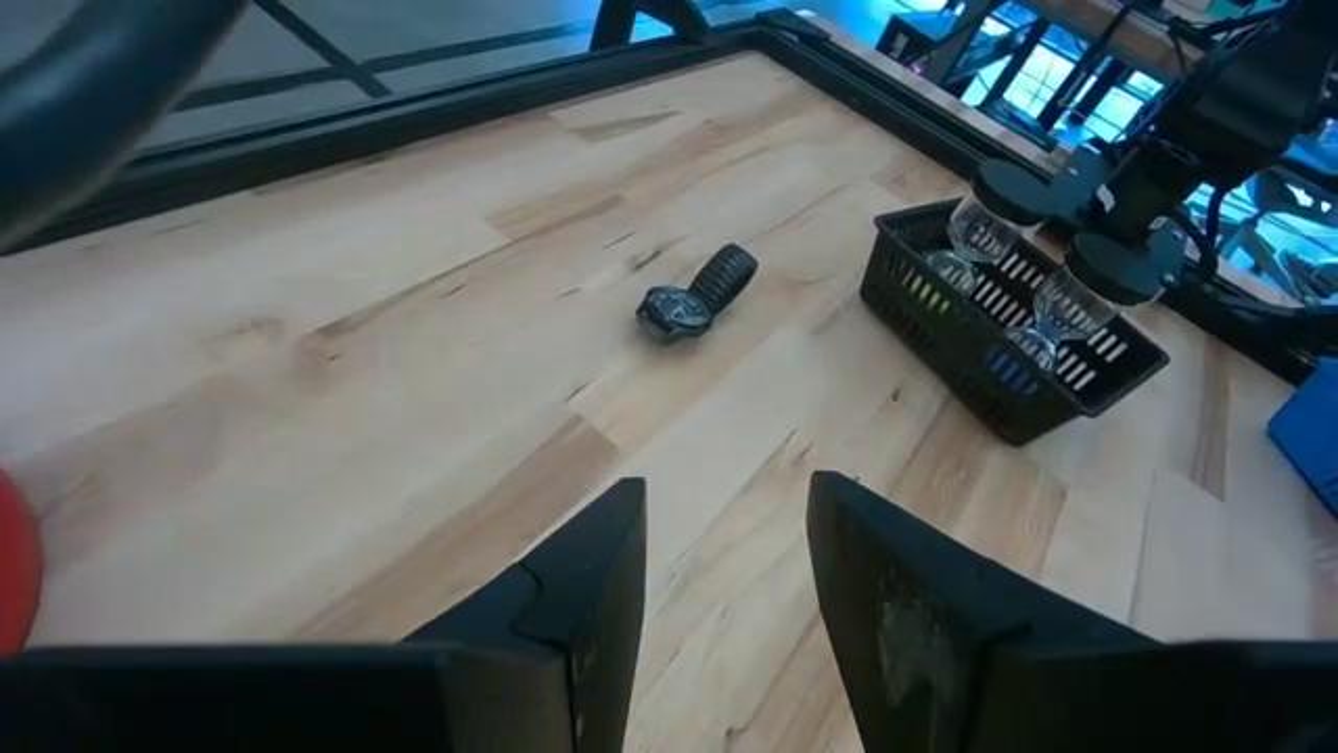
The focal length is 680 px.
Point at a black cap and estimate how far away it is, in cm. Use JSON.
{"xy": [1010, 189], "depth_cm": 35.1}
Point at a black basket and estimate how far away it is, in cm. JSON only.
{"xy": [1025, 398], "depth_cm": 35.2}
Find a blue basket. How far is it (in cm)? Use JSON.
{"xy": [1303, 427], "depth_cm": 44.5}
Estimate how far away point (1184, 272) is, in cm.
55.4
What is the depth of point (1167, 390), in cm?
46.9
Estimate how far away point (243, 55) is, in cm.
188.9
